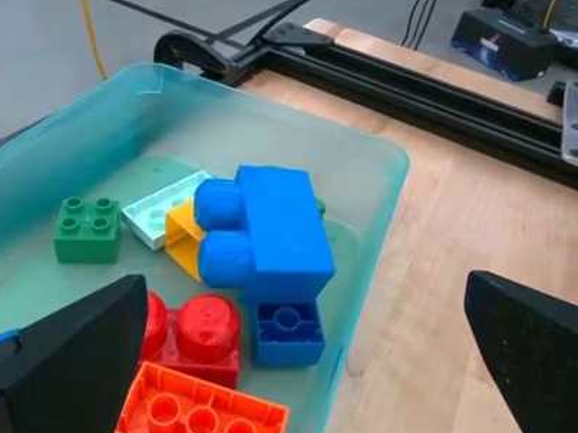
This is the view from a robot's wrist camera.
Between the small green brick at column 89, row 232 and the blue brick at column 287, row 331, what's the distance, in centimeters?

about 12.1 centimeters

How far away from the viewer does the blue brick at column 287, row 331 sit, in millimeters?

about 210 millimeters

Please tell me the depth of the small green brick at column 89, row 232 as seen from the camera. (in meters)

about 0.252 meters

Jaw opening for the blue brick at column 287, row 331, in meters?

about 0.033 meters

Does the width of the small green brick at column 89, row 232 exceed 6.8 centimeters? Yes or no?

no

